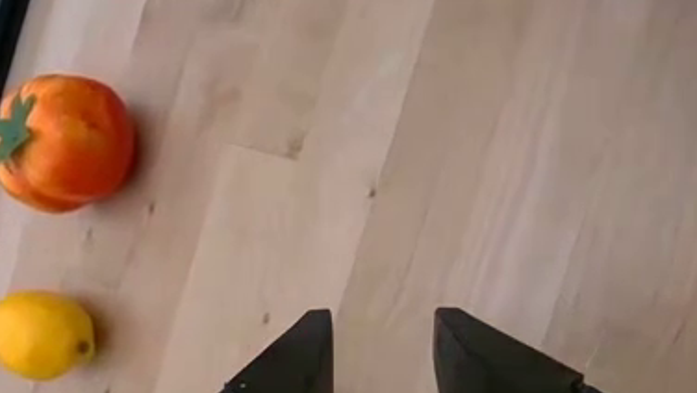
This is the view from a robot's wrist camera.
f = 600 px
What's the as-the-crow-flies distance from the surface at 178,267 to the surface at 297,195?
Options: 8 cm | 34 cm | 17 cm
8 cm
What's the as-the-crow-flies distance from the surface at 151,254 to the surface at 521,186?
Options: 7 cm | 21 cm | 12 cm
21 cm
What's the as-the-crow-flies distance from the surface at 293,251 to the surface at 620,256?
Options: 31 cm | 15 cm | 7 cm
15 cm
Depth-wise, the surface at 293,251 or the surface at 620,256: which comes first?
Options: the surface at 293,251 | the surface at 620,256
the surface at 620,256
